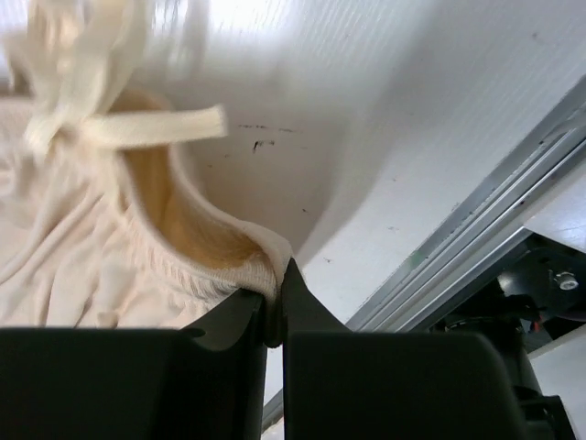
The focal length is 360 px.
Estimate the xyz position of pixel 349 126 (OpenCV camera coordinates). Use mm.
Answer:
(30, -54, 194)

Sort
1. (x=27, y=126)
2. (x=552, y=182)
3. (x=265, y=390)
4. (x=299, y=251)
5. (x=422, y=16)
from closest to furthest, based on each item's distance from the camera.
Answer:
(x=265, y=390) → (x=422, y=16) → (x=27, y=126) → (x=552, y=182) → (x=299, y=251)

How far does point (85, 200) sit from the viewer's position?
0.20 m

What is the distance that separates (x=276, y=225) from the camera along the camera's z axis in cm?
24.8

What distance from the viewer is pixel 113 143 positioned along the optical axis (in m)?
0.16

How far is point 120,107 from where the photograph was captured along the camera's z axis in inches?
7.06

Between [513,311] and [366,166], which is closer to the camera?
[366,166]

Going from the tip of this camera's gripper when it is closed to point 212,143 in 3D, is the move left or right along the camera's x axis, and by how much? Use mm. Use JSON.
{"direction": "left", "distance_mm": 41}

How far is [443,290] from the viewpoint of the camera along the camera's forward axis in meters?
0.28

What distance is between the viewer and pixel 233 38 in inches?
6.65

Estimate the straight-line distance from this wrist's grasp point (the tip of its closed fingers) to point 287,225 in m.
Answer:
0.10

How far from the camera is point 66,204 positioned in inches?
8.14

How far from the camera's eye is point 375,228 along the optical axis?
242 millimetres

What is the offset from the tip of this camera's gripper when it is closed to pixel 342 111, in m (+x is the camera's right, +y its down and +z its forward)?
(0.032, -0.077, 0.039)

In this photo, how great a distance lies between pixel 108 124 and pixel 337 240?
159 mm

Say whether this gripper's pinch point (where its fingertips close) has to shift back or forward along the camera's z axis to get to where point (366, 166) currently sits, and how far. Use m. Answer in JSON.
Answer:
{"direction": "forward", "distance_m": 0.060}

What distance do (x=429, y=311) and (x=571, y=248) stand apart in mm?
112

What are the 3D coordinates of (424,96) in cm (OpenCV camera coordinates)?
(6.6, -6.4, 17.8)

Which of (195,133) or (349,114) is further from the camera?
(349,114)

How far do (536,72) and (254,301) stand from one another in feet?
0.55

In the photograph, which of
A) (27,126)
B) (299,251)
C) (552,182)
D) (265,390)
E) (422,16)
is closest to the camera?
(265,390)

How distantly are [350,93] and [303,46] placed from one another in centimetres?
3.3

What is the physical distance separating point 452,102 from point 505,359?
179 mm

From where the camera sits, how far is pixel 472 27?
6.12 inches

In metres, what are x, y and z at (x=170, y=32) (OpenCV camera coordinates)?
(-0.059, -0.092, 0.170)

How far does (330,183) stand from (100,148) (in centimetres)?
12.7
